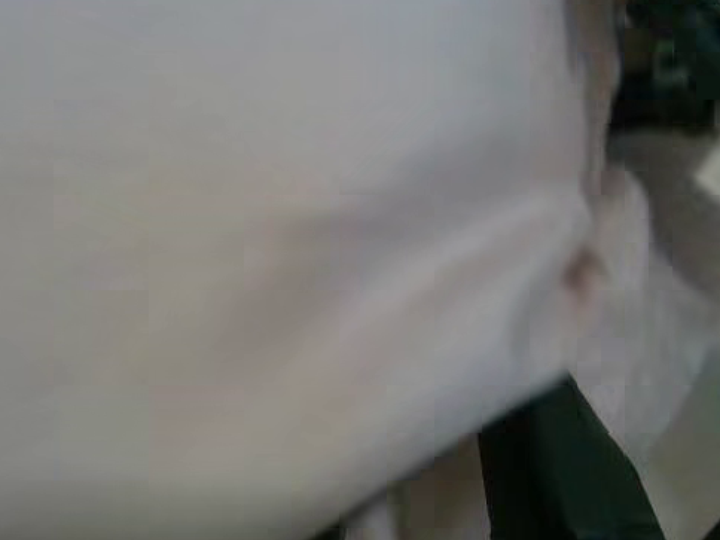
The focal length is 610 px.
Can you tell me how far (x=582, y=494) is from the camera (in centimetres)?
6.4

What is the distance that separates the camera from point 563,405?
2.88 inches

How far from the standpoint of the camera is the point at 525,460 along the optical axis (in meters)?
0.068

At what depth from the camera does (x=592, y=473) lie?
2.63 inches
